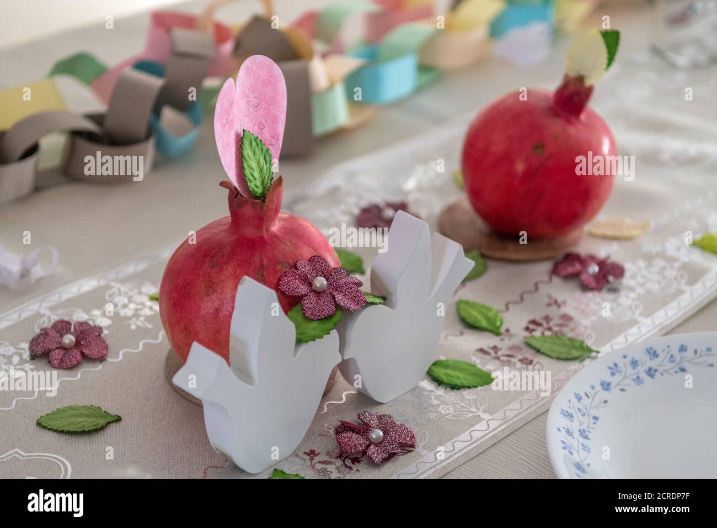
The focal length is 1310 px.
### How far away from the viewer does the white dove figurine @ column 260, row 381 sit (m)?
around 0.62 meters

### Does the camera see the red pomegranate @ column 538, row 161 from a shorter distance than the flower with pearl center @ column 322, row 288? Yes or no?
no

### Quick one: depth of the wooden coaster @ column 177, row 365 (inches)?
around 28 inches

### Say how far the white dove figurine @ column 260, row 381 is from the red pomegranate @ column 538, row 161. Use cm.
around 25 centimeters

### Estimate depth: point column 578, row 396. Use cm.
around 63 centimeters

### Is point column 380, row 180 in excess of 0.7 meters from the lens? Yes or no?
yes

